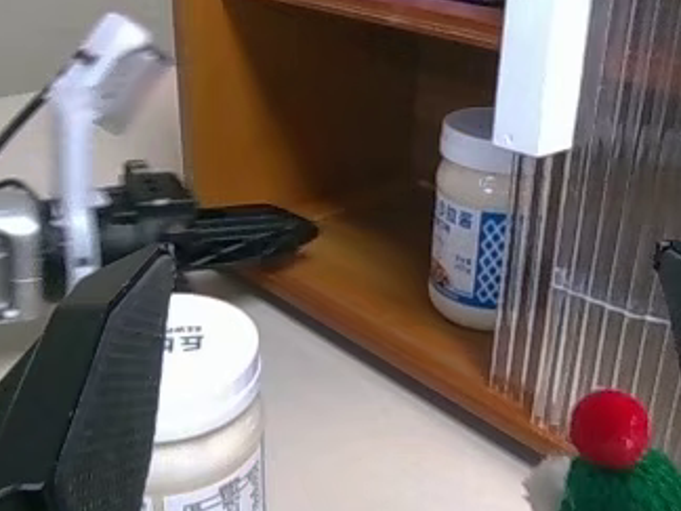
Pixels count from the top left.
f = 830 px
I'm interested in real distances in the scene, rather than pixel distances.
the spot at pixel (616, 484) distance from the spot at pixel (335, 305) ... 25.0 cm.
estimated 3D distance, the spot at pixel (358, 442) to the spot at pixel (93, 301) ... 25.7 cm.
the spot at pixel (616, 484) depth estimate ... 14.7 cm.
camera range to the spot at pixel (610, 169) ... 25.9 cm.
distance camera to the spot at pixel (335, 305) ... 39.2 cm.
the spot at pixel (93, 301) z-depth ... 8.9 cm.
